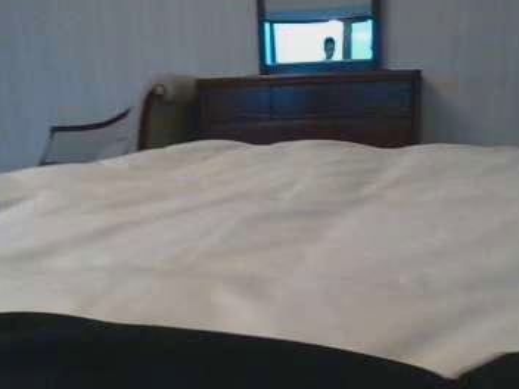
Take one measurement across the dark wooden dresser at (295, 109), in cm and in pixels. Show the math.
Physical span ~ 113.5 cm
Edge pixels: (198, 109), (419, 109)
Span in pixels = 419 - 198 = 221 px
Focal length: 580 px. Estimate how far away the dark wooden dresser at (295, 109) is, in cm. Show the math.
Depth = focal length * physical span / span in pixels = 580 * 113.5 / 221 = 297.9 cm
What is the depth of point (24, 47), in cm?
360.5
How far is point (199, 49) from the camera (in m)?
3.418
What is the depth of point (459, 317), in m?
0.309
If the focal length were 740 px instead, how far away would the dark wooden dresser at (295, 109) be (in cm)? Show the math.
Depth = focal length * physical span / span in pixels = 740 * 113.5 / 221 = 380.0 cm
